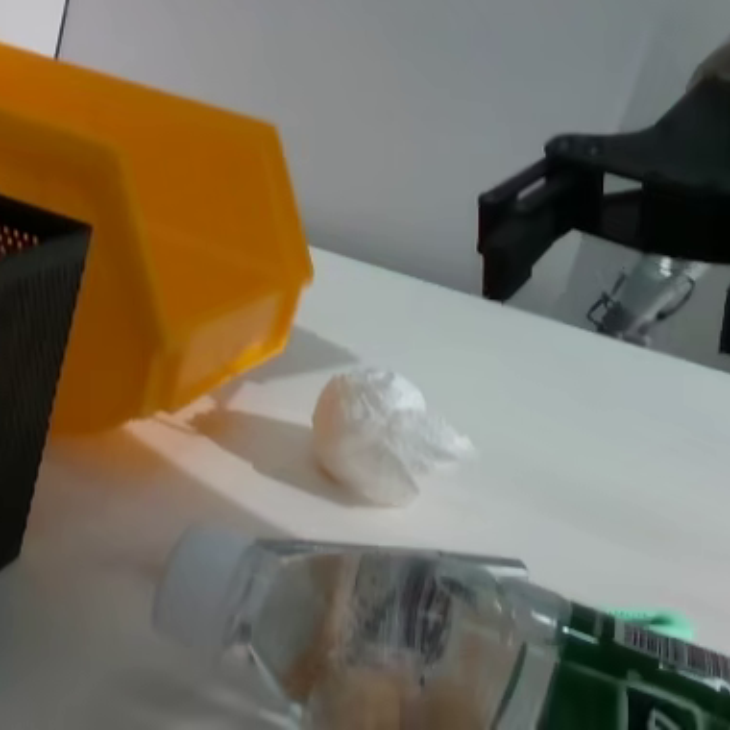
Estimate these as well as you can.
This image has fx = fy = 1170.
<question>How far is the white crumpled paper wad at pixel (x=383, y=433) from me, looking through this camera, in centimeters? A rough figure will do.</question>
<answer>43 cm from the camera.</answer>
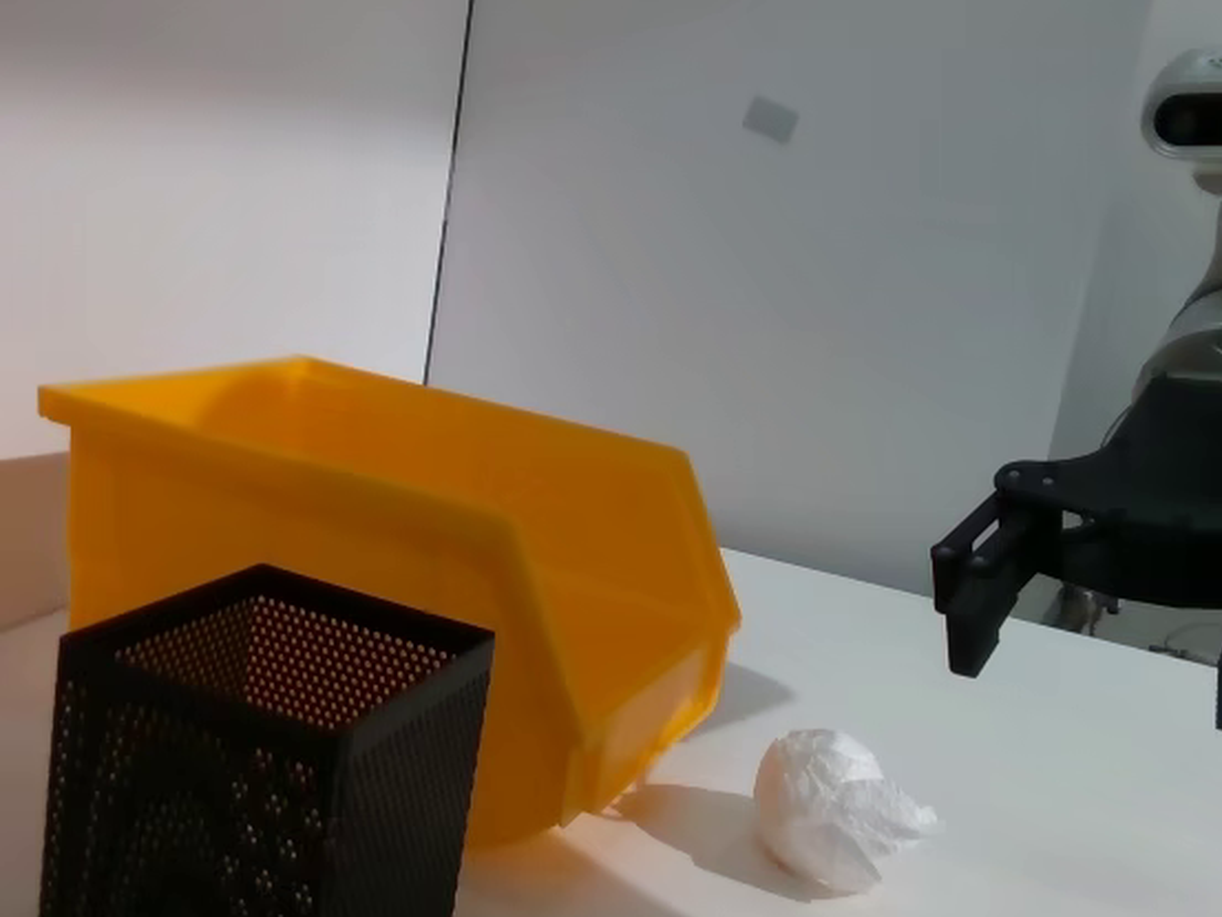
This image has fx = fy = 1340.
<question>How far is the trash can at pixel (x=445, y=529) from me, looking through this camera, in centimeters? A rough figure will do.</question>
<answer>40 cm from the camera.</answer>
